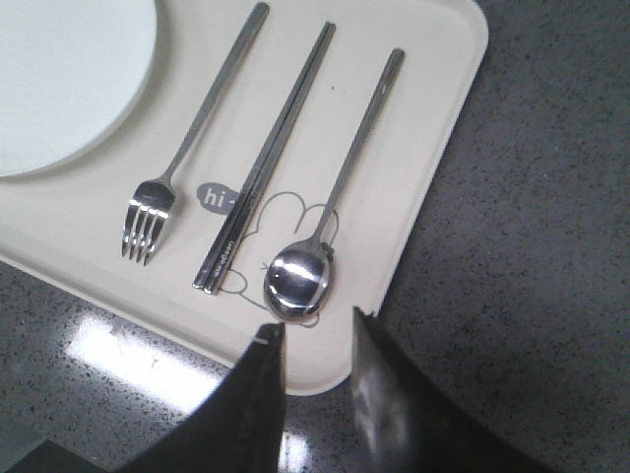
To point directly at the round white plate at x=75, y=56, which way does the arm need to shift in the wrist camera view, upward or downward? up
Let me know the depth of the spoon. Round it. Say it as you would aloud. twenty-seven centimetres
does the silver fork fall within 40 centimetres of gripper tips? yes
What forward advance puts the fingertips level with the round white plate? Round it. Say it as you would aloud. twenty-four centimetres
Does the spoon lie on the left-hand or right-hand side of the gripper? left
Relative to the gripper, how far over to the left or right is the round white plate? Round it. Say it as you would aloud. left: sixteen centimetres
